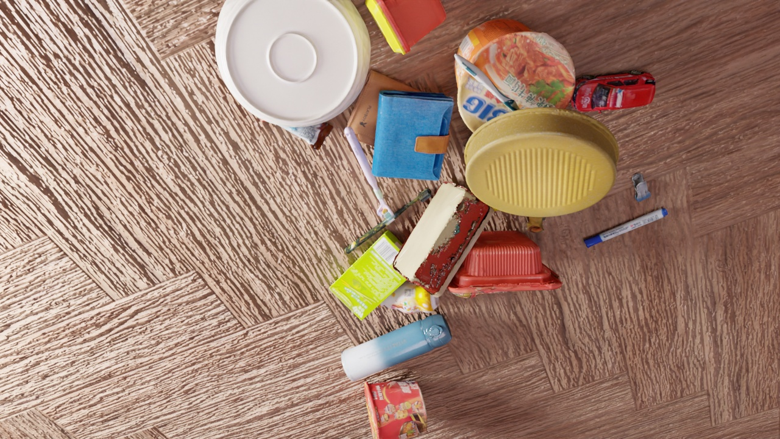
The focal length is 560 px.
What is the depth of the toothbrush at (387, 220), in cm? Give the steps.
Edges: (344, 250), (431, 191)
Physical size across the view ≈ 17.6 cm
Apparent size = √((431 − 344)² + (250 − 191)²) = 105 px
Depth = focal length × physical size ÷ apparent size = 560 × 17.6 ÷ 105 = 93.9 cm
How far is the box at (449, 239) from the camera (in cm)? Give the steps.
Edges: (469, 191), (412, 282)
Physical size across the view ≈ 16.9 cm
Apparent size = √((469 − 412)² + (282 − 191)²) = 107 px
Depth = focal length × physical size ÷ apparent size = 560 × 16.9 ÷ 107 = 88.4 cm
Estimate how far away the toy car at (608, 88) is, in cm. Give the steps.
Edges: (572, 96), (655, 87)
Physical size across the view ≈ 12.2 cm
Apparent size = √((655 − 572)² + (96 − 87)²) = 83 px
Depth = focal length × physical size ÷ apparent size = 560 × 12.2 ÷ 83 = 82.3 cm
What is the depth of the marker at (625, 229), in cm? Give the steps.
Edges: (585, 243), (667, 211)
Physical size across the view ≈ 15.6 cm
Apparent size = √((667 − 585)² + (243 − 211)²) = 88 px
Depth = focal length × physical size ÷ apparent size = 560 × 15.6 ÷ 88 = 99.3 cm
